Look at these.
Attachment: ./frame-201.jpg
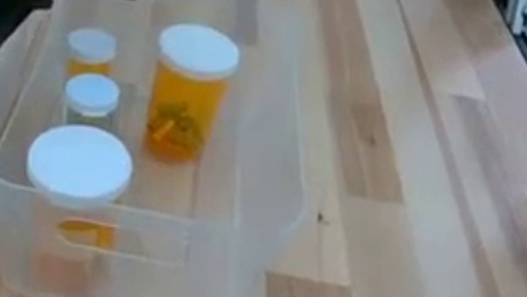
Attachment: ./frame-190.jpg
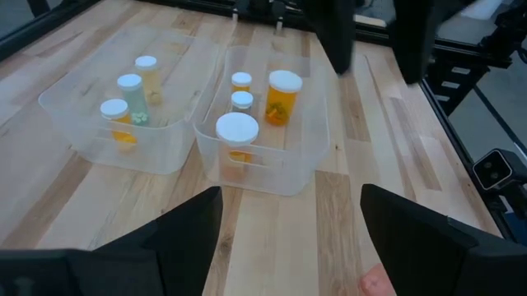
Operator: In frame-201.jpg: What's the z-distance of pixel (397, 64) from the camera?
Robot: approximately 55.7 centimeters
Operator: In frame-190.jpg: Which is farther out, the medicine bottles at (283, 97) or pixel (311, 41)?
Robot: pixel (311, 41)
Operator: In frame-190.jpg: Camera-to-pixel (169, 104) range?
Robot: approximately 39.6 centimeters
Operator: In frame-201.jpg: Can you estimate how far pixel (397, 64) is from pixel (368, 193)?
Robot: approximately 16.7 centimeters
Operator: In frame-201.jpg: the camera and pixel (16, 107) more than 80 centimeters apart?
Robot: no
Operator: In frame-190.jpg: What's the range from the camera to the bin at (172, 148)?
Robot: approximately 28.2 centimeters
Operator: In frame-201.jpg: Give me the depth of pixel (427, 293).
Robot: approximately 37.2 centimeters
